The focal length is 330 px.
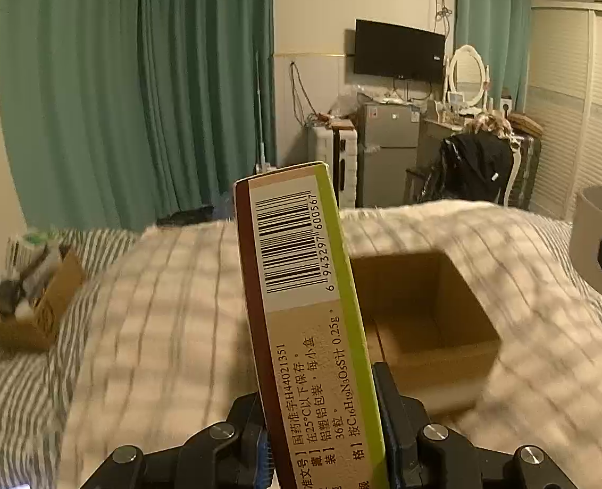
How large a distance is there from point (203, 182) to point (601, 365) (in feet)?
8.305

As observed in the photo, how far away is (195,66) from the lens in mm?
2014

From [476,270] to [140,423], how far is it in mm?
506

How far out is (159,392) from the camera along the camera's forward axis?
293 millimetres

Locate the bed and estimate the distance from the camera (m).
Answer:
(577, 375), 0.236 m

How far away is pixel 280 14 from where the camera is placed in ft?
6.304

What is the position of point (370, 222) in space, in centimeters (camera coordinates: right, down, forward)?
(14.4, -4.6, 66.7)

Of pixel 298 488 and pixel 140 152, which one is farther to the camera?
pixel 140 152

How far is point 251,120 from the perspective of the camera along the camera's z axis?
7.531 feet

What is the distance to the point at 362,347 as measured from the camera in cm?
7.8

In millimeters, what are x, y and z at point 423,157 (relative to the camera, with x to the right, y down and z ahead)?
(865, -648, 2188)

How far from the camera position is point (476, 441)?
24.5cm

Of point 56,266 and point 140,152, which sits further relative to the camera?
point 140,152

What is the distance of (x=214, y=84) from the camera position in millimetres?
2110

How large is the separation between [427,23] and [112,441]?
289.0 centimetres

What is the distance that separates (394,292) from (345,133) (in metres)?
1.711

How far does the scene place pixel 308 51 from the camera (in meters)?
2.070
